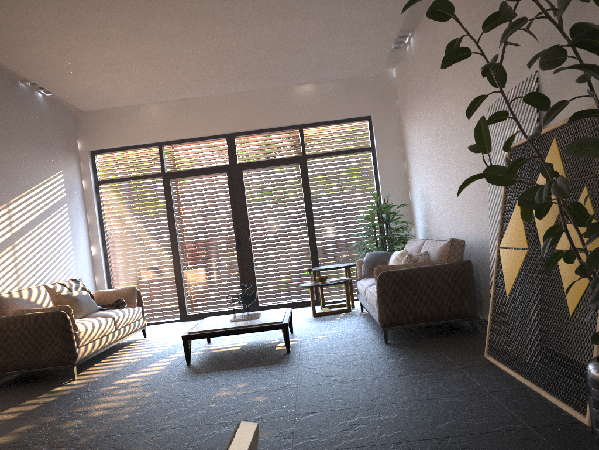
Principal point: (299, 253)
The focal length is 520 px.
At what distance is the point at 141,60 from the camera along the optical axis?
6165 millimetres

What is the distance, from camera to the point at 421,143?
7.01m

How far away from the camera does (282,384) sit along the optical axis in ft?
13.0

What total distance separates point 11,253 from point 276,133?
13.9ft

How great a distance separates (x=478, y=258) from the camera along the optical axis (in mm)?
5201

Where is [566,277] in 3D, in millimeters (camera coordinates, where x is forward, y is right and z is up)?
(2902, 1496, -134)

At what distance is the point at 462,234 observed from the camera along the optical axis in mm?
5636

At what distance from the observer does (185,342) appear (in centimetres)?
505

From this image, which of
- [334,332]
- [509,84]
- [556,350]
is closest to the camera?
[556,350]

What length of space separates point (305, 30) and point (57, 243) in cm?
437

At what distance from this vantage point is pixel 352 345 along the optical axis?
501 centimetres

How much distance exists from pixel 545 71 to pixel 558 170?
2.47ft

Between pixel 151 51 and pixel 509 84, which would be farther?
pixel 151 51

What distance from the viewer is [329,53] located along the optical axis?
6.69 metres

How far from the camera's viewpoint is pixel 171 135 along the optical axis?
823 cm

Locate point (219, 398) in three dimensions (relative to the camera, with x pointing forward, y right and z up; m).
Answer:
(3.79, -0.59, -1.06)

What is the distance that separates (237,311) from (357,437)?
5785 millimetres

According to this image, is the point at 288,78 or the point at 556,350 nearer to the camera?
the point at 556,350

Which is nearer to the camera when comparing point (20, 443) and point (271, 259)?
point (20, 443)

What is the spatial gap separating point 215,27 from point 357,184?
12.0 ft

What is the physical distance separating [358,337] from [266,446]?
8.99ft

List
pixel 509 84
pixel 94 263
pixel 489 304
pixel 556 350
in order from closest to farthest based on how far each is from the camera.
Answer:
pixel 556 350
pixel 509 84
pixel 489 304
pixel 94 263

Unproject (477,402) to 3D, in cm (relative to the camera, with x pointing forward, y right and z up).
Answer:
(304, 104, -88)
